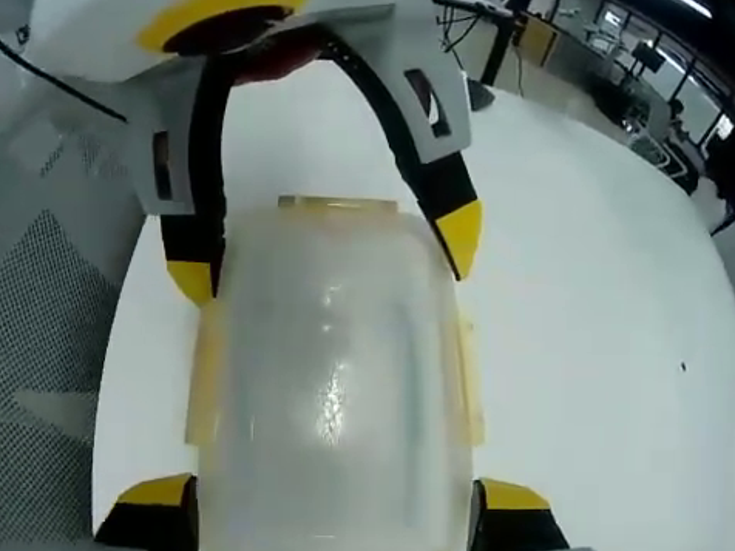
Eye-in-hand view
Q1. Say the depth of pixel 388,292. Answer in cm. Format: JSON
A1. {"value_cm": 20.3}

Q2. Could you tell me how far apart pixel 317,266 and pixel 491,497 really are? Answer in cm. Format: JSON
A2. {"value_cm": 16.2}

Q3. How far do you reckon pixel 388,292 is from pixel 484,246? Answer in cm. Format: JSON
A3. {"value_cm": 11.2}

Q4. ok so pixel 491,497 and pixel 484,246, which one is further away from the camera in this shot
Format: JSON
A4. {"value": "pixel 484,246"}

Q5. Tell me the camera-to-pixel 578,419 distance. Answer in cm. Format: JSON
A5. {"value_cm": 19.6}

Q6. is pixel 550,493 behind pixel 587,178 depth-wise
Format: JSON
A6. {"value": false}

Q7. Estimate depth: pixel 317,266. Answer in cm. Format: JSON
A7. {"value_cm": 20.3}

